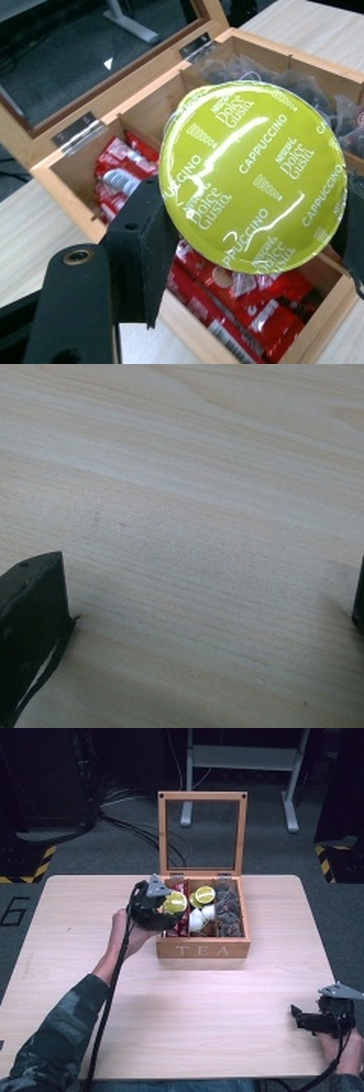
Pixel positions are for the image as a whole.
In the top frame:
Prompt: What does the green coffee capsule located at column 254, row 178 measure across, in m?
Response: 0.050

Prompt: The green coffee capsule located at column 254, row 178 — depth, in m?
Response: 0.083

